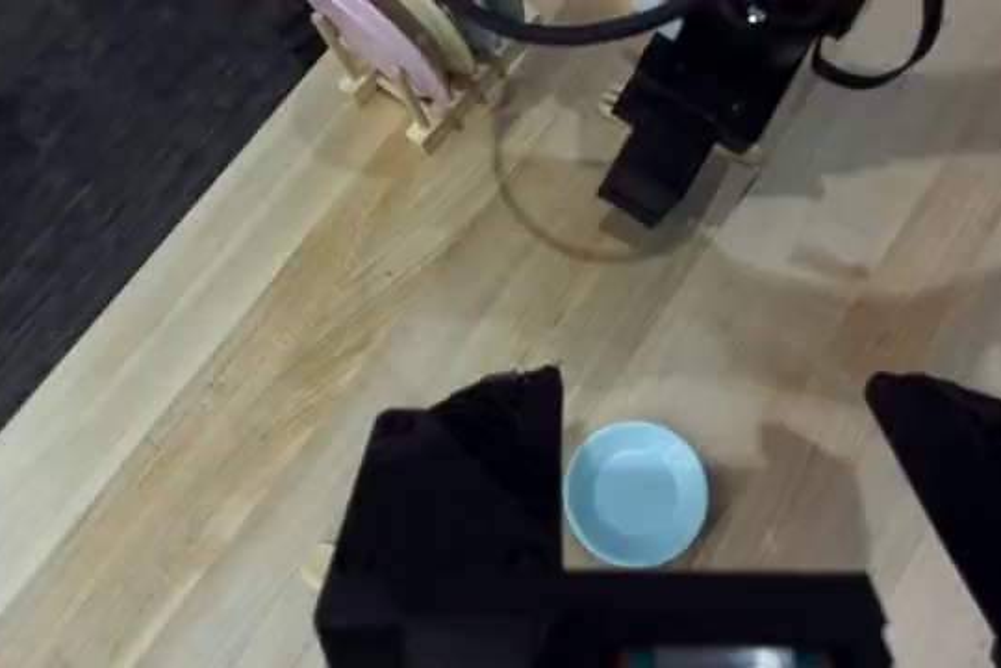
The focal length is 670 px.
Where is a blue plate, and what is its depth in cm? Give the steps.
Position in the image: (636, 488)
Endpoints: (584, 443), (686, 545)
Size in pixels = sqrt((686 - 584)^2 + (545 - 443)^2) = 144 px
True size ≈ 7.7 cm
Depth = focal length * true size / size in pixels = 670 * 7.7 / 144 = 35.8 cm
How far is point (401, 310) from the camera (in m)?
0.430
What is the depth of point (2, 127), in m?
1.631
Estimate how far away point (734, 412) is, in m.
0.387
